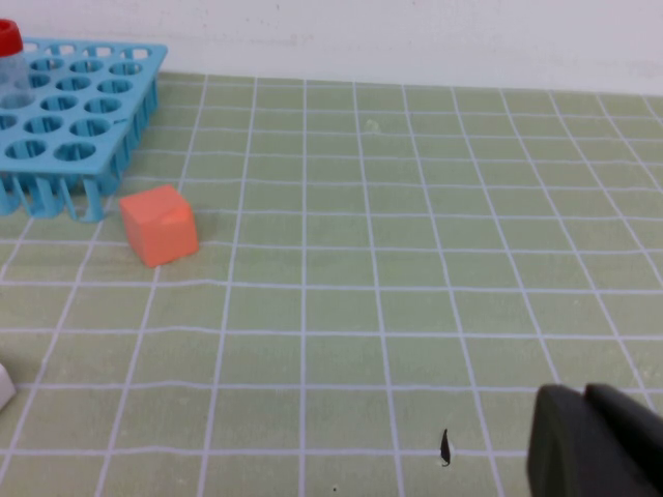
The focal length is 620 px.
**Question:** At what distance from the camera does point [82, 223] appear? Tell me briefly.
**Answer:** Point [82, 223] lies at roughly 45.3 centimeters from the camera.

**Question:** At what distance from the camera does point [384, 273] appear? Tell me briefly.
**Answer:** Point [384, 273] lies at roughly 43.0 centimeters from the camera.

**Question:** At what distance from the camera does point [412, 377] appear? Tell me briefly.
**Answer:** Point [412, 377] lies at roughly 36.4 centimeters from the camera.

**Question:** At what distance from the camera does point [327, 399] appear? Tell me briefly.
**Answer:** Point [327, 399] lies at roughly 34.9 centimeters from the camera.

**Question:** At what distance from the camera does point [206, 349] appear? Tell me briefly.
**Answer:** Point [206, 349] lies at roughly 37.1 centimeters from the camera.

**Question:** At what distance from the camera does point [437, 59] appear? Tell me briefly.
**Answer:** Point [437, 59] lies at roughly 63.0 centimeters from the camera.

